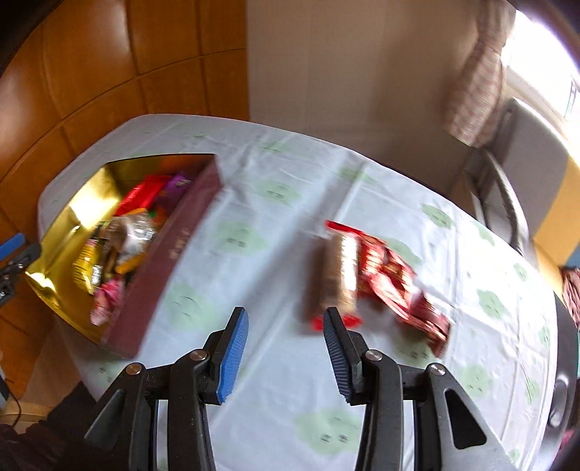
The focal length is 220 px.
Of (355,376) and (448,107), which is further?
(448,107)

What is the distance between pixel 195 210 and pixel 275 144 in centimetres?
22.2

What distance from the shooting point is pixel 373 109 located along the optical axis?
942 millimetres

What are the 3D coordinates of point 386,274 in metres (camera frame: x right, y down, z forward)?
(0.102, 0.021, 0.208)

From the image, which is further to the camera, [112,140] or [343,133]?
[343,133]

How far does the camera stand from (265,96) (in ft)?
3.890

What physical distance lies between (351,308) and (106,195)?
458 millimetres

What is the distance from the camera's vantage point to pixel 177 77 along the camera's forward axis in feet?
2.342

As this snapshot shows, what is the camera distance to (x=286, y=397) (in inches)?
6.26

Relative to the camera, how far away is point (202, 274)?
0.225 meters

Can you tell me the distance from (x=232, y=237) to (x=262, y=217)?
0.046 m

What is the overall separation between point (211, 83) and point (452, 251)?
130.8 centimetres

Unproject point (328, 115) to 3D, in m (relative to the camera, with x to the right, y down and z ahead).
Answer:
(0.251, -0.803, 1.110)

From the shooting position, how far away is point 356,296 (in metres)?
0.216

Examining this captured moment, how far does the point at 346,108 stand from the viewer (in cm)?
101.6

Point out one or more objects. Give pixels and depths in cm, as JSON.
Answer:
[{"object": "loose snacks", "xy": [366, 275], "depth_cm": 20.8}, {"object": "table", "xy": [276, 253], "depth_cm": 24.5}]

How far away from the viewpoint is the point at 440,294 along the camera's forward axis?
0.723ft

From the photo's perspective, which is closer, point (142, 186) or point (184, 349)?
point (184, 349)
